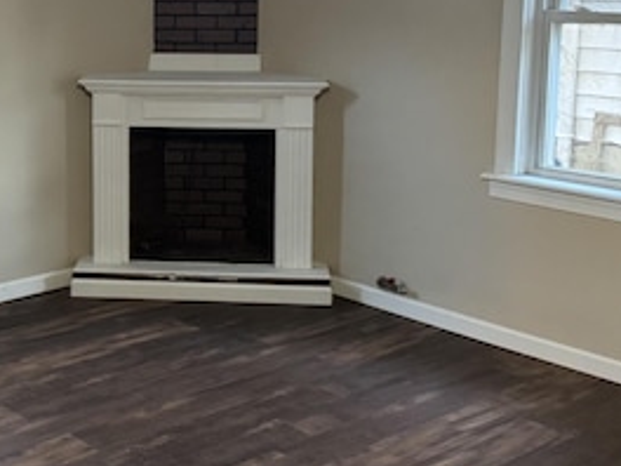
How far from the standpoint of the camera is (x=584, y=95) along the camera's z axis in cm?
469

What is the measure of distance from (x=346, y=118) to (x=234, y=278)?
36.9 inches

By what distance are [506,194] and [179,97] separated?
156 centimetres

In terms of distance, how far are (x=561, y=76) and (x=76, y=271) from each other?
7.84 feet

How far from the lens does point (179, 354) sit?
4675 mm

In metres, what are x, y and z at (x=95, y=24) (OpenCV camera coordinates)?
(-1.05, -1.02, 5.32)

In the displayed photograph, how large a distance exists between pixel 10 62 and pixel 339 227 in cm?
178

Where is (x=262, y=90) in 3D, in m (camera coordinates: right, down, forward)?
(-0.23, -0.67, 5.24)

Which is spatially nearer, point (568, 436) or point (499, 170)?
point (568, 436)

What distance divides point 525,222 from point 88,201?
2.12 meters

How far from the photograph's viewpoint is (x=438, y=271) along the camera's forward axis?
5.17 meters

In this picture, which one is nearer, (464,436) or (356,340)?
(464,436)

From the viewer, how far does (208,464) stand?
3.70m

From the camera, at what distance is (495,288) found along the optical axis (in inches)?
196

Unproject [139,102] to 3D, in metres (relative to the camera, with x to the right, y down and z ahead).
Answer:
(-0.81, -0.62, 5.26)

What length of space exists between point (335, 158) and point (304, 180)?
0.66ft

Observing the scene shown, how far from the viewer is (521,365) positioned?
4761 mm

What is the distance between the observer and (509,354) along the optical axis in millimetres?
4894

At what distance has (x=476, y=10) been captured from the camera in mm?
4815

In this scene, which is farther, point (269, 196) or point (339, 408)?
point (269, 196)

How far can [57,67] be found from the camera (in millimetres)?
5226
